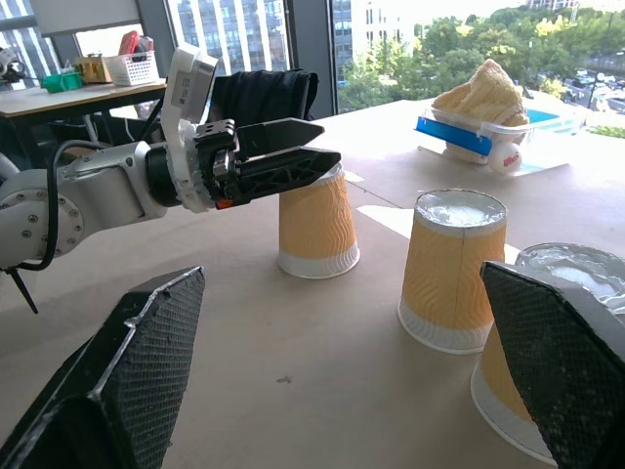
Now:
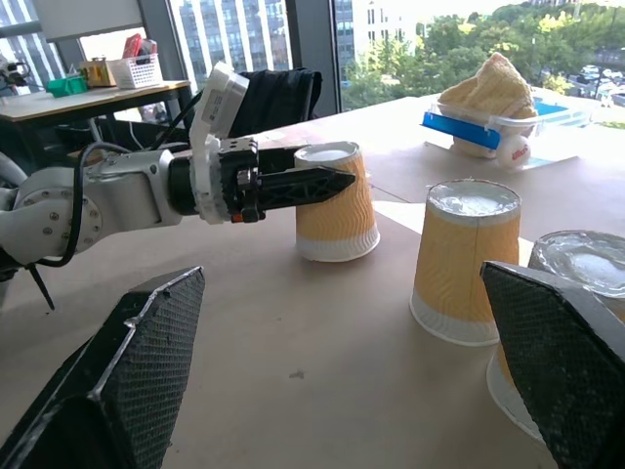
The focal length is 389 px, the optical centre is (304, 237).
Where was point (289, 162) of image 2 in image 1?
moved
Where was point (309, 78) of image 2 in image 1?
[305, 79]
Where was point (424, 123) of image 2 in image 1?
[418, 128]
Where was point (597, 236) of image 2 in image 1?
[578, 250]
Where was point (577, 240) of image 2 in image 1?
[559, 253]
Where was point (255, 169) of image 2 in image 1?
moved
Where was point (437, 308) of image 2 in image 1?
[423, 316]
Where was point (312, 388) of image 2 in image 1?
[298, 394]
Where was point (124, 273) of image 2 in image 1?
[115, 275]
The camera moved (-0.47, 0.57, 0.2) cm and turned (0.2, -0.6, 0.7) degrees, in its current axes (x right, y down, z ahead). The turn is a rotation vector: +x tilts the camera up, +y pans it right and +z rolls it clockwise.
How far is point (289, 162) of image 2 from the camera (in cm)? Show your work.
In image 1: it moved, so can't triangulate
Estimated depth: about 33.9 cm
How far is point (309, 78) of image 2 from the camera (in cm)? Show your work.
In image 1: (305, 79)
Lens distortion: small
Without the rotation = (305, 79) rotated by (-0.2, 0.6, -0.7) degrees = (307, 81)
Disparity in y = 81 - 78 = 3 px, too small to triangulate
Estimated depth: about 111.2 cm
